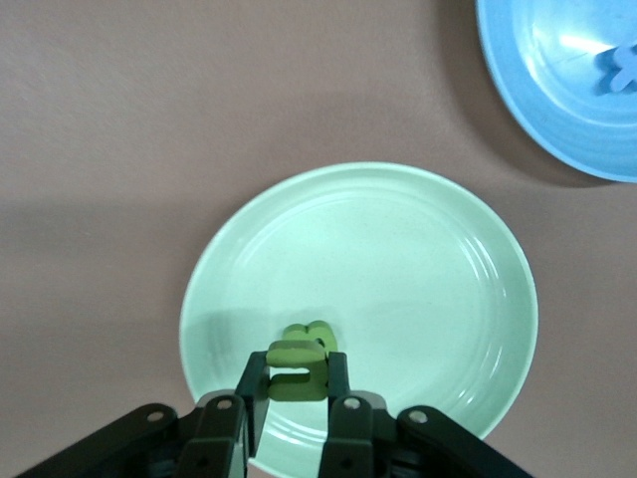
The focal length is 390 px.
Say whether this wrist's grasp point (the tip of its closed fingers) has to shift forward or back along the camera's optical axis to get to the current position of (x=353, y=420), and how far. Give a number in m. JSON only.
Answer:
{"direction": "back", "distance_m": 0.056}

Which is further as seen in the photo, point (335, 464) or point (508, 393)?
point (508, 393)

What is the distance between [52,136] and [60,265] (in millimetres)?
72

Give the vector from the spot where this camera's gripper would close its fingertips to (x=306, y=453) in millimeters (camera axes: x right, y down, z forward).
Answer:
(0, 71, 78)

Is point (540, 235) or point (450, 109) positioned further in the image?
point (540, 235)

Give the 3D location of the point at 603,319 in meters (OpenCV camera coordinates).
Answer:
(0.182, 0.049, 0.247)

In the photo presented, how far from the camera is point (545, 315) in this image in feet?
0.800

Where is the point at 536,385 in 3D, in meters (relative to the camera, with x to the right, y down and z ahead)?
(0.144, 0.096, 0.256)

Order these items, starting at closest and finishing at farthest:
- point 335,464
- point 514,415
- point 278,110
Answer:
1. point 335,464
2. point 278,110
3. point 514,415

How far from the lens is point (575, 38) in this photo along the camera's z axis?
0.658 ft

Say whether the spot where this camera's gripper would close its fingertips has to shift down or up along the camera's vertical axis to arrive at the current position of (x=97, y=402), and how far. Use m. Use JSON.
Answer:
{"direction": "down", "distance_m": 0.039}

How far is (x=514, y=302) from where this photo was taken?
219 mm

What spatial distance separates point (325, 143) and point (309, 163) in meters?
0.014

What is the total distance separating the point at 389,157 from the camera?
215 millimetres

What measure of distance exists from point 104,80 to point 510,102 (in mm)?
206

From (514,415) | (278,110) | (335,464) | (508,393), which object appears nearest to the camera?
(335,464)

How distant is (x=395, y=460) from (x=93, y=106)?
0.704 feet

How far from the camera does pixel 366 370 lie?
0.244 metres

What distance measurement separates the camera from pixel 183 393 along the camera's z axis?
24.3 centimetres

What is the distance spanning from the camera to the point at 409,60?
203 millimetres

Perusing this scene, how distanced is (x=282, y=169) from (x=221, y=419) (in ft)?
0.454

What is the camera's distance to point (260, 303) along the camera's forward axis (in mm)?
226

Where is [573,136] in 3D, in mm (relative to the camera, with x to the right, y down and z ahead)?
(135, -57, 205)

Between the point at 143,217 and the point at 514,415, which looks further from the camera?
the point at 514,415

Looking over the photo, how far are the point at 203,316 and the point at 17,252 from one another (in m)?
0.113

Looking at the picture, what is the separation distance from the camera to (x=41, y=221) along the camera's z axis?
213 mm

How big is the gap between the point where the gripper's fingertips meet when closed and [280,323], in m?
0.070
